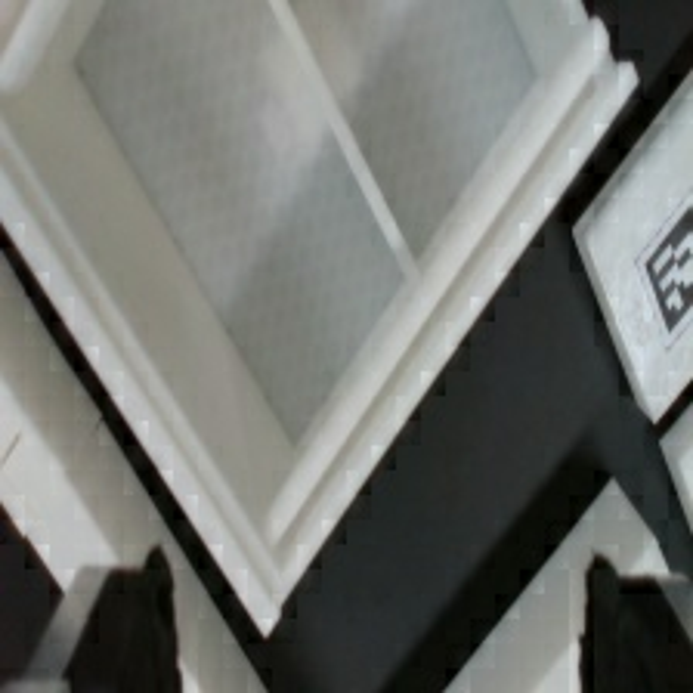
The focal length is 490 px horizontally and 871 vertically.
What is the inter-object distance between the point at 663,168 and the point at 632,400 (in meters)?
0.06

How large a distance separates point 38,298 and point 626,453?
0.793 feet

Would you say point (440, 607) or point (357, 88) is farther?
point (440, 607)

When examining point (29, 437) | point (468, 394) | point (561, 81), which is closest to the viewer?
point (561, 81)

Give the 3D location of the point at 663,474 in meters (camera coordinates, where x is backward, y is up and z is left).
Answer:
(-0.213, -0.033, -0.136)

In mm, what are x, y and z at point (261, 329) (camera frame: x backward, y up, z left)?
(-193, 3, 36)

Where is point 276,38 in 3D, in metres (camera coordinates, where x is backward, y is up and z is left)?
(-0.176, 0.061, 0.027)

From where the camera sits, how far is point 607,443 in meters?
0.21

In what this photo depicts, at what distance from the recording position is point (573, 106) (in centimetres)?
13.4

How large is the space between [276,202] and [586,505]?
15.0cm

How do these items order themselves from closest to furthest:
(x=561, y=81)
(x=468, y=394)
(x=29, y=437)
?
(x=561, y=81)
(x=29, y=437)
(x=468, y=394)

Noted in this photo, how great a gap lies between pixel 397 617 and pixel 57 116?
16.9 centimetres

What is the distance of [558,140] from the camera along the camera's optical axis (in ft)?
0.45

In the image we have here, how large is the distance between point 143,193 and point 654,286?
0.19m

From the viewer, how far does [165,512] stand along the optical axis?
20.3 cm

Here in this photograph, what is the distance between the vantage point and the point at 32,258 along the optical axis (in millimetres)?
129

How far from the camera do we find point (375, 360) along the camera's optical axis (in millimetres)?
144

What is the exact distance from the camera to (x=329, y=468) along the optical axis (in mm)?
147

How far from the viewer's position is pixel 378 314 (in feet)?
0.64

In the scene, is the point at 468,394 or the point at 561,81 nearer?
the point at 561,81

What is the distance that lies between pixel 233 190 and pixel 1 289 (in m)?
0.09

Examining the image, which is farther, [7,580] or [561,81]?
[7,580]

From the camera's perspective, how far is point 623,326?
18.7cm
